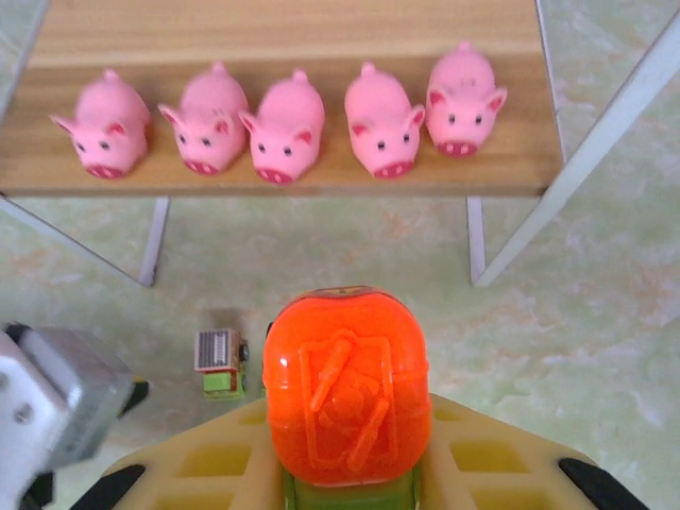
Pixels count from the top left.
From where the picture was taken, the surface at (100, 278) is about 36.2 centimetres away.
Looking at the surface at (664, 81) and the surface at (584, 330), the camera sits closer to the surface at (664, 81).
The 3D distance between the surface at (547, 427) and the surface at (584, 330) comes to 8.0 centimetres.
Measured in 3D, the distance from the surface at (664, 81) to the surface at (166, 391) is 34.9 centimetres.
The surface at (547, 427) appears at a camera distance of 29.7 centimetres.
The front-to-back separation from the surface at (171, 20) back to the surface at (166, 391) is 8.6 centimetres.
The surface at (511, 322) and the surface at (100, 278) are 35.0 centimetres apart.
